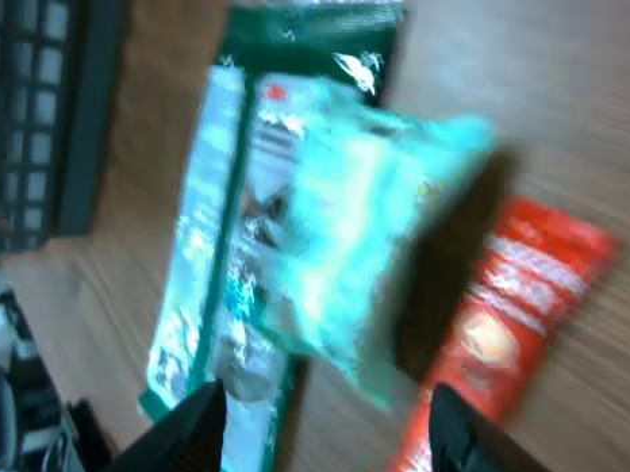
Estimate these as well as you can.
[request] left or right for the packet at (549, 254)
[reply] Right.
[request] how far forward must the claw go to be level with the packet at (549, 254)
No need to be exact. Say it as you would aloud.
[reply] Two inches.
